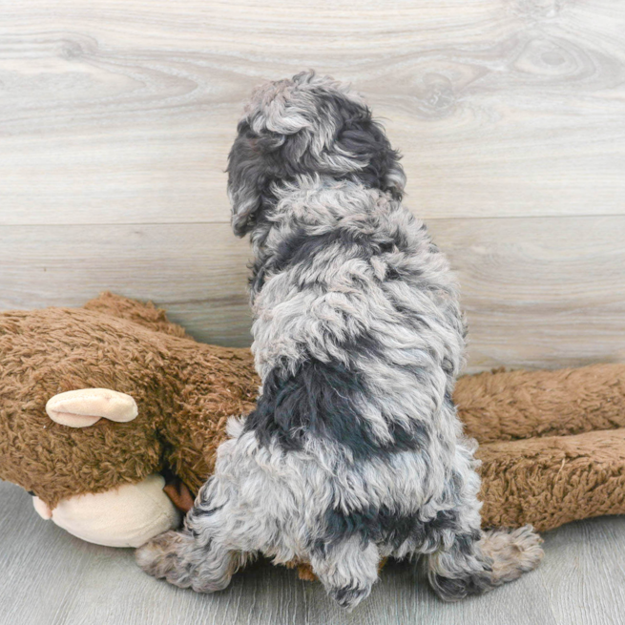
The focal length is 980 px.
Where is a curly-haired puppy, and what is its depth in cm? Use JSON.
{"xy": [340, 370], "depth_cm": 59.4}
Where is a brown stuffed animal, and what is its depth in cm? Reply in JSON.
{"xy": [180, 402], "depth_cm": 68.9}
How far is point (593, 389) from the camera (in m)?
0.78
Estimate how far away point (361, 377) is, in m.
0.59
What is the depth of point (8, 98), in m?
0.76
